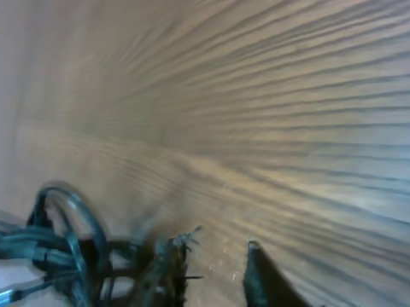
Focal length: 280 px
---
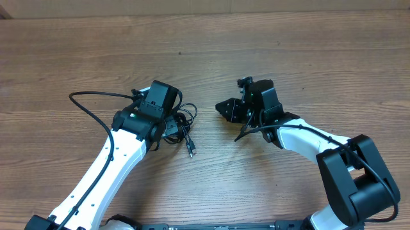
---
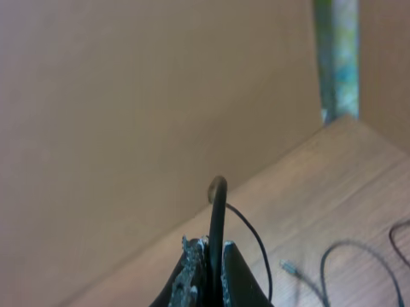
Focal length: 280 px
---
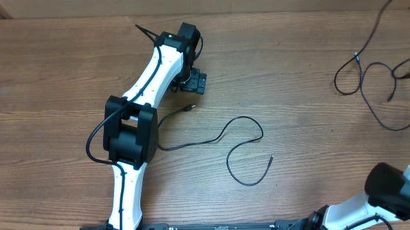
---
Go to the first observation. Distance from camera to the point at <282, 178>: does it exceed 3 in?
yes
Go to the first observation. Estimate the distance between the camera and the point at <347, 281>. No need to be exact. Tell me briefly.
5 in or so.
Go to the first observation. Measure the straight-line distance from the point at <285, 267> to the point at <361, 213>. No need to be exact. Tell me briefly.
Roughly 2 in in a straight line.
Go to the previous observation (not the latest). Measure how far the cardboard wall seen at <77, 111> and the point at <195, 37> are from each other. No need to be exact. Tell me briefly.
~8 in
